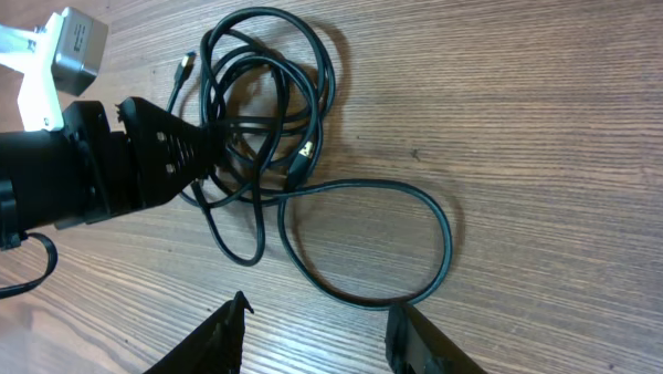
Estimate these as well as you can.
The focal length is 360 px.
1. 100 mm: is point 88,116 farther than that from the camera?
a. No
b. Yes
b
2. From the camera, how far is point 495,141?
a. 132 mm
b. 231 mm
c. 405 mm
b
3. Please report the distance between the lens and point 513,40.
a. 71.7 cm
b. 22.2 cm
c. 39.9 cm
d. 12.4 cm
b
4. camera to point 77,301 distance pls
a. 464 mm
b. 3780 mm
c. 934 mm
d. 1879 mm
a
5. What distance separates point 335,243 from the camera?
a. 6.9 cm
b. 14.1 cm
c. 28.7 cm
c
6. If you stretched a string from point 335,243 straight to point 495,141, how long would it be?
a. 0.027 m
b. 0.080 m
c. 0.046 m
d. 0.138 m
d
